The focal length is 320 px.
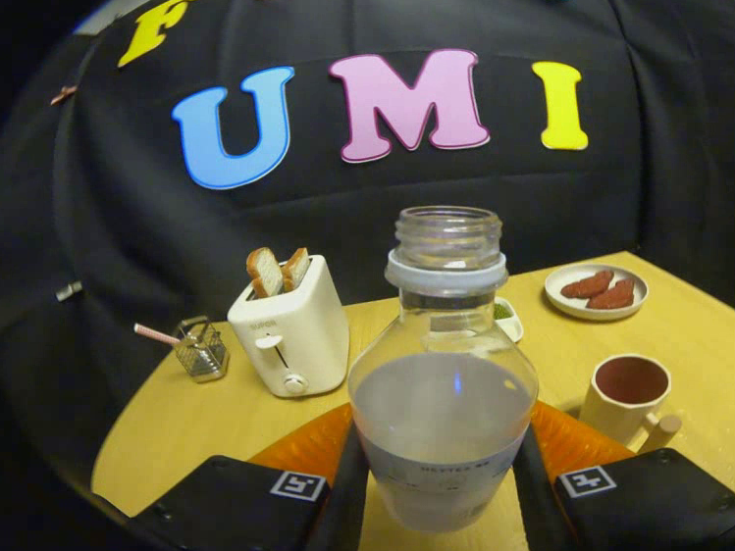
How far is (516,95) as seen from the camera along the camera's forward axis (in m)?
0.612

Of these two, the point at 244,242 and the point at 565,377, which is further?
the point at 244,242

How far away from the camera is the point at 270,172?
2.179 feet

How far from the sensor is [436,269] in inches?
3.32

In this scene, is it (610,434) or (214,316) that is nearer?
(610,434)

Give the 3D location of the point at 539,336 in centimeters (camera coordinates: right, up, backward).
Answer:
(26.4, -11.4, -44.4)

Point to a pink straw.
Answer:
[156,334]

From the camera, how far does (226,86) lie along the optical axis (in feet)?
1.919

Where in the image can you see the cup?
(627, 398)

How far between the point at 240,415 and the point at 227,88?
0.759 metres

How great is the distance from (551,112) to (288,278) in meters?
0.772

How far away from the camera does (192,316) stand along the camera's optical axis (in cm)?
76.5

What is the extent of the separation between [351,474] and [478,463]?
0.131ft

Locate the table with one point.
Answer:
(720,393)

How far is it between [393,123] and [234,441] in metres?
0.730

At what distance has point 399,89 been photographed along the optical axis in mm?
608

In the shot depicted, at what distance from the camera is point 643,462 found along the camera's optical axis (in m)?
0.048

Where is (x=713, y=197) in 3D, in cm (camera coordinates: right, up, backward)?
(97.9, 26.8, -48.6)

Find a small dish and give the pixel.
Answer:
(509,323)

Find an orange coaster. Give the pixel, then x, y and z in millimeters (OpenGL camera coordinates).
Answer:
[578, 437], at (69, -67, -80)

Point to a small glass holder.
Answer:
(201, 350)

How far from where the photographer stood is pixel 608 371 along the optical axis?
0.231m
